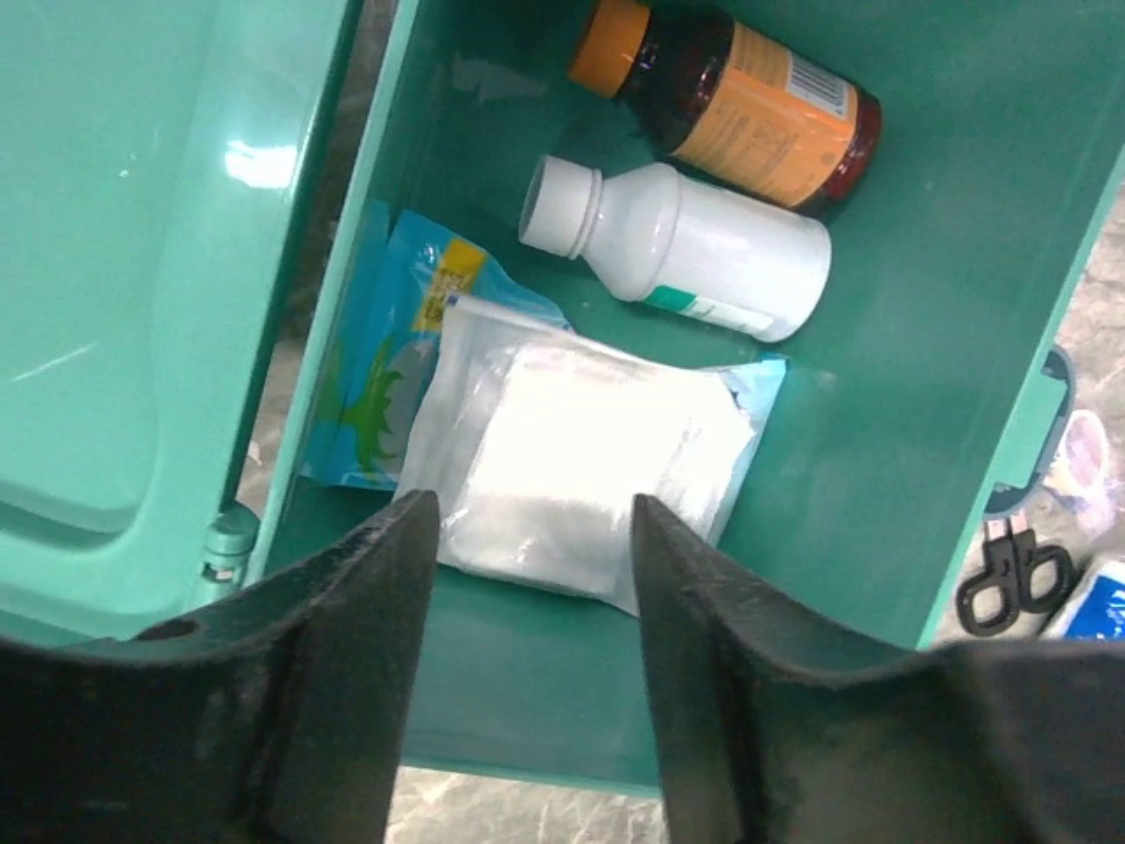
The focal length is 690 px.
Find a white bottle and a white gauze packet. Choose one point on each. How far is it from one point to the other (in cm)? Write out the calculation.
White bottle: pixel (684, 247), depth ~ 21.4 cm
White gauze packet: pixel (580, 459), depth ~ 22.5 cm
Gap in the image plane ~ 7.4 cm
Depth gap = 22.5 - 21.4 = 1.1 cm
Straight-line distance = sqrt(gap in the image plane**2 + depth gap**2) = sqrt(7.4**2 + 1.1**2) = 7.5 cm
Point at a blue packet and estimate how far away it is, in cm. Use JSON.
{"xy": [378, 371], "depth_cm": 22.7}
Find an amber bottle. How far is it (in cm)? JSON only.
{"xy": [749, 106], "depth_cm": 20.9}
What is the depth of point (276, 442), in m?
0.246
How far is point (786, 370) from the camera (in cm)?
24.8
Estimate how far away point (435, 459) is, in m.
0.221
